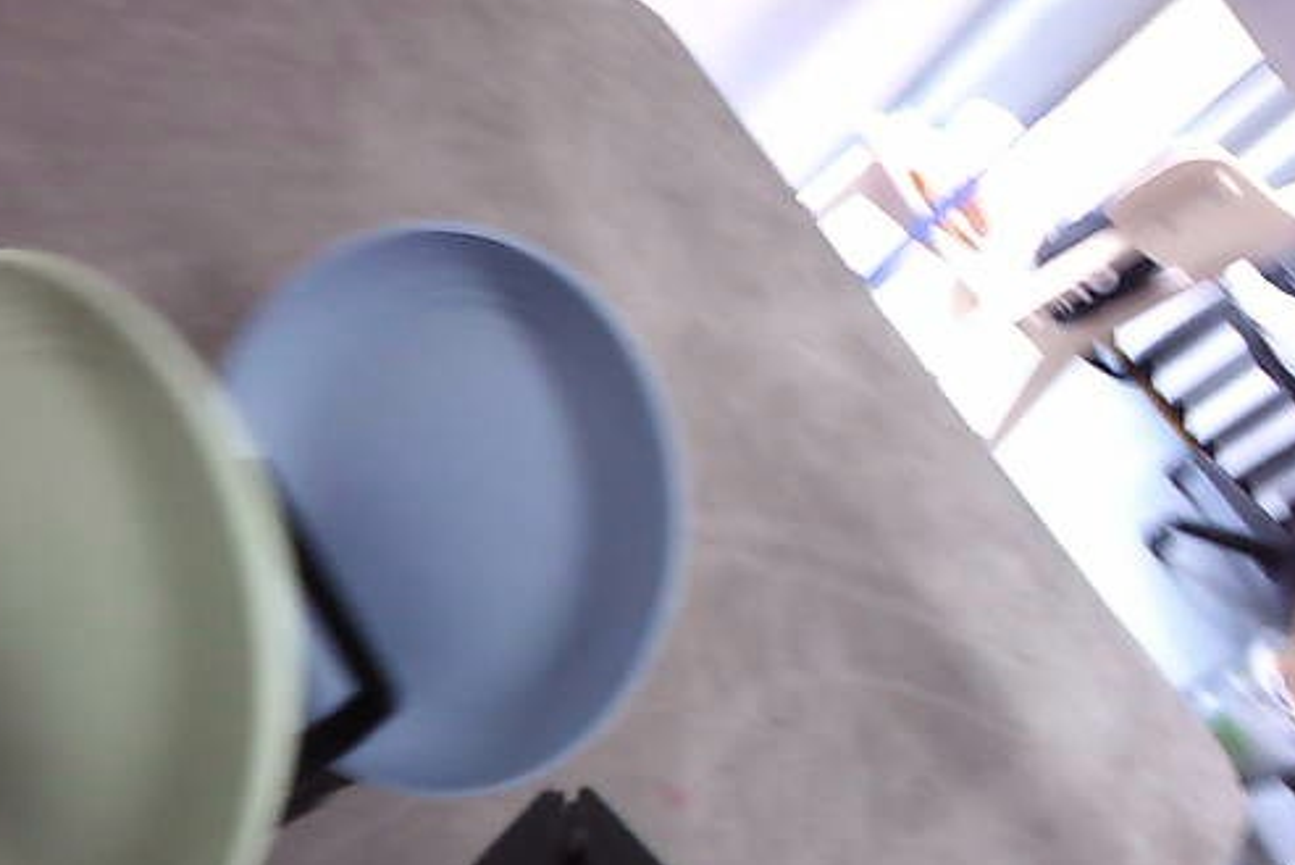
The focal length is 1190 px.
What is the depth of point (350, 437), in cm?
43.9
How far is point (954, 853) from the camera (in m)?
0.631
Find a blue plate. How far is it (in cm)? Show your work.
Location: (455, 416)
Edge pixels: (396, 229), (553, 761)
Size in the image = sqrt((553 - 396)^2 + (761 - 229)^2) = 555 px
Physical size: about 18.9 cm
Depth = focal length * physical size / size in the image = 1190 * 18.9 / 555 = 40.5 cm
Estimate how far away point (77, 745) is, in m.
0.319
